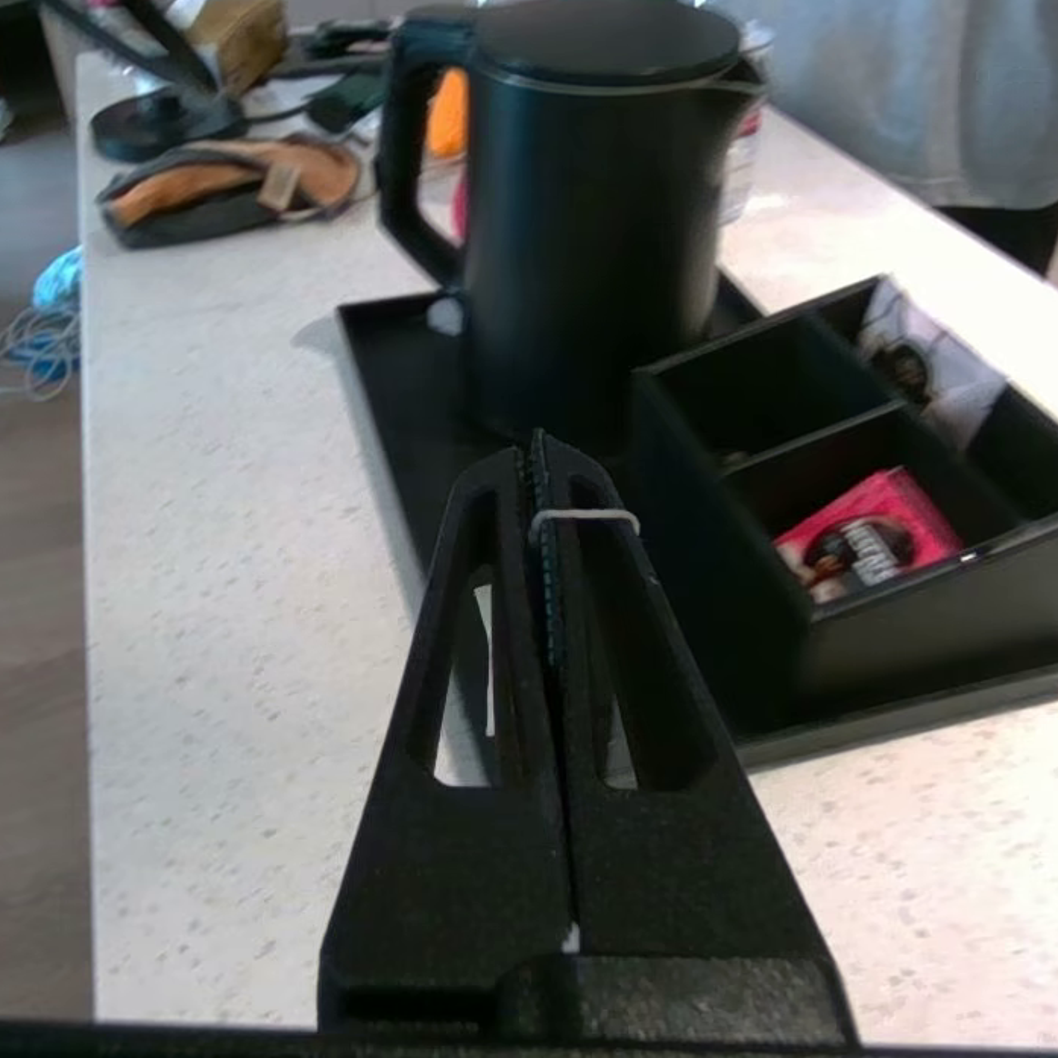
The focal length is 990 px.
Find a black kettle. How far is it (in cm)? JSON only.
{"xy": [610, 81], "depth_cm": 40.5}
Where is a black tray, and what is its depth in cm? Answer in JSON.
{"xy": [436, 445], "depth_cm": 52.5}
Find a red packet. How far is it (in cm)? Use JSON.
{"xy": [875, 536], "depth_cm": 38.6}
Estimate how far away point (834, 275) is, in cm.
65.0
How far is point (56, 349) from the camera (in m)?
2.210
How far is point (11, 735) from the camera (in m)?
1.418
